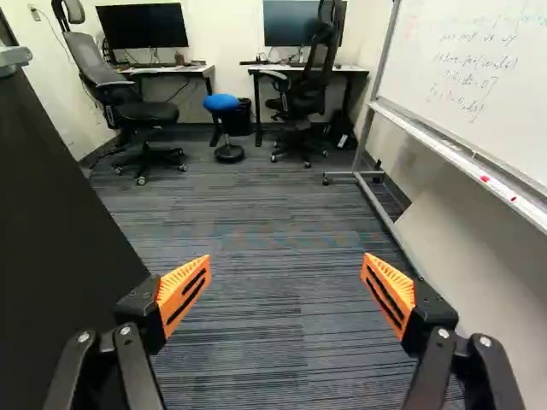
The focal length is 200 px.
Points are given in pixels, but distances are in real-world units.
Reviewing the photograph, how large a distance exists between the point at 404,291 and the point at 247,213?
1424 mm

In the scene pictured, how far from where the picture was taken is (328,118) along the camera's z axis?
277.6 cm

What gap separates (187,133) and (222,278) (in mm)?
2416

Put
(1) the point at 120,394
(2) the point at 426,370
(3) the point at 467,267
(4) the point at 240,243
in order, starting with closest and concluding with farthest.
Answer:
(2) the point at 426,370, (1) the point at 120,394, (3) the point at 467,267, (4) the point at 240,243

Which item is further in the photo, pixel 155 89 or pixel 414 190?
pixel 155 89

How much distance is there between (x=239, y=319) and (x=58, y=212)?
2.488ft

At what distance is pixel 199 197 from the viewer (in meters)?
1.661

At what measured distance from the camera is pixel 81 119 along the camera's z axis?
2.017m

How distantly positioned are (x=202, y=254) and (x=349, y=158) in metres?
1.832

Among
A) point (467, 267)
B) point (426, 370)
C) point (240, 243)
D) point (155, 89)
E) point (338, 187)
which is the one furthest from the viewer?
point (155, 89)

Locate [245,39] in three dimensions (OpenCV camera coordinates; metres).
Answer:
(-0.392, -1.986, 2.259)

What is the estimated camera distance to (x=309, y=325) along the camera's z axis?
0.921 m

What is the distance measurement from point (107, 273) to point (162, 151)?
1.820 m

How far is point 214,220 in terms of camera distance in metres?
1.451

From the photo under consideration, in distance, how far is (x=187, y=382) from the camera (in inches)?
29.84

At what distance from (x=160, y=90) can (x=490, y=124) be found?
3177 mm

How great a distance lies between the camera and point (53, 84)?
1.693 m

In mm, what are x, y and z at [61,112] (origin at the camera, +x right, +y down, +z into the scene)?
(-2013, -948, 1796)

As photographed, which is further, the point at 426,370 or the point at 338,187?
the point at 338,187

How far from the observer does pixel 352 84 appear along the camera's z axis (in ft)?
8.049

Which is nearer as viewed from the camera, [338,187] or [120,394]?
[120,394]

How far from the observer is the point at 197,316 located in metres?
0.945

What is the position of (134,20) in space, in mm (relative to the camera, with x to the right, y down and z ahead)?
(-1433, -1921, 1914)
